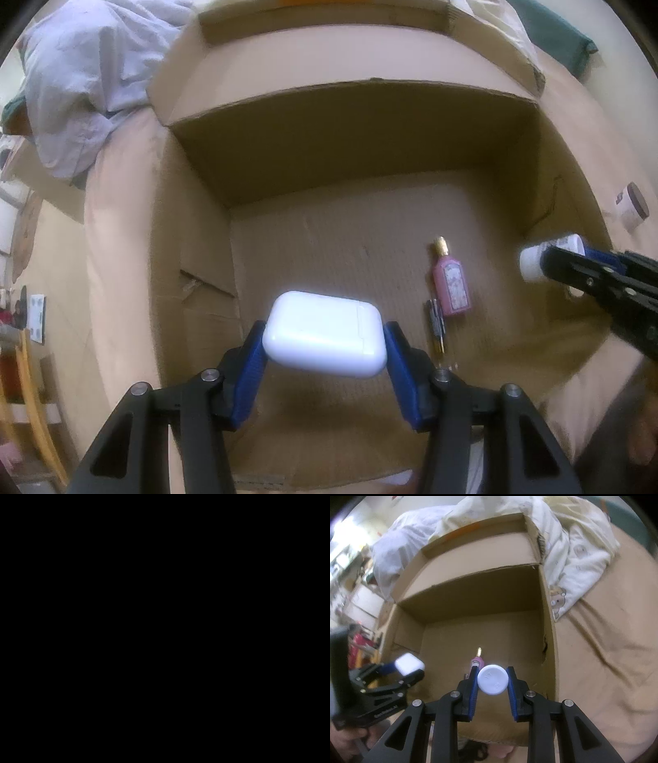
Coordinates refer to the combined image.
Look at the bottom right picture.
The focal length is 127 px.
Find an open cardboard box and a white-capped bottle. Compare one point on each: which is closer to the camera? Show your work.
Open cardboard box: pixel (473, 599), depth ≈ 19.4 cm
White-capped bottle: pixel (492, 679), depth ≈ 9.6 cm
Comparison: 9.6 < 19.4
Closer to the camera: white-capped bottle
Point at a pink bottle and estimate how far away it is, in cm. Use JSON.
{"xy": [478, 659], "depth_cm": 20.1}
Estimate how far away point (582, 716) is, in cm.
4.9
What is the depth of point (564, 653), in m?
0.174
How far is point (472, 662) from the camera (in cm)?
20.2
